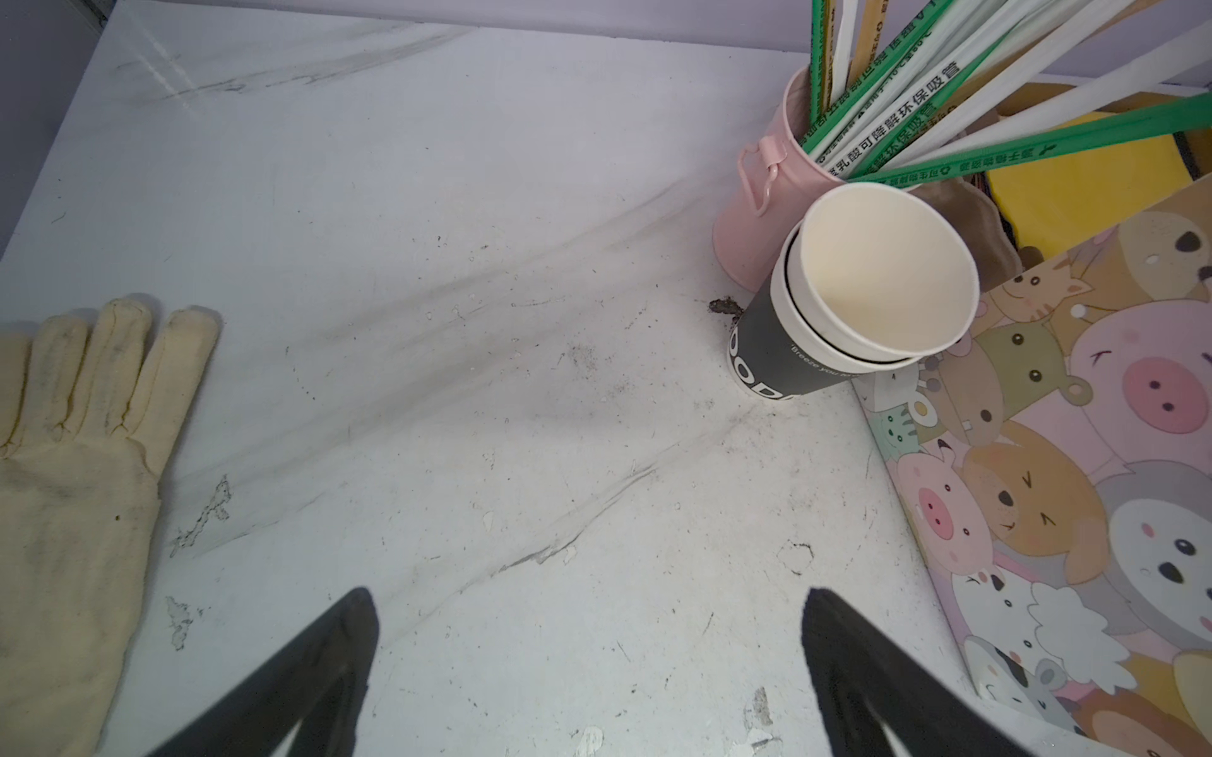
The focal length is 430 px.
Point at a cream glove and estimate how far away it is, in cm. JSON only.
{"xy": [90, 427], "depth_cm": 26.2}
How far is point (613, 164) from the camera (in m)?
0.367
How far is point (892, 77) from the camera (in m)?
0.242
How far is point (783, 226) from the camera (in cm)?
27.4
